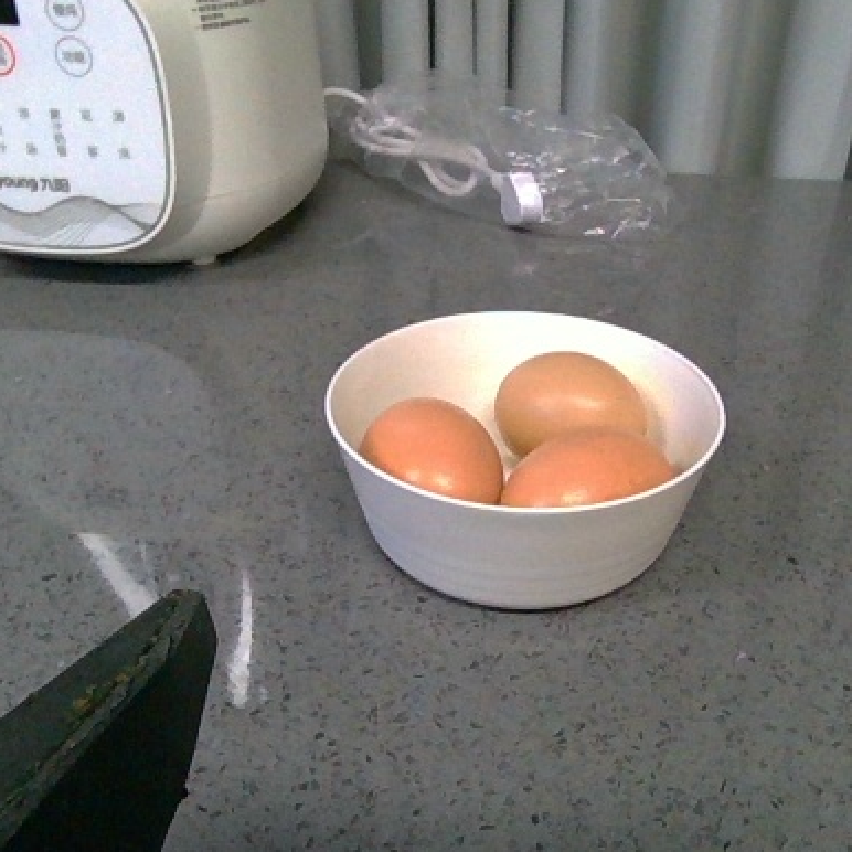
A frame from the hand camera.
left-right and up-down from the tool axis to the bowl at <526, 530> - 0.3 centimeters to the right, then 6.6 centimeters down.
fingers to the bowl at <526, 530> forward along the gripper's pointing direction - 10.3 centimeters.
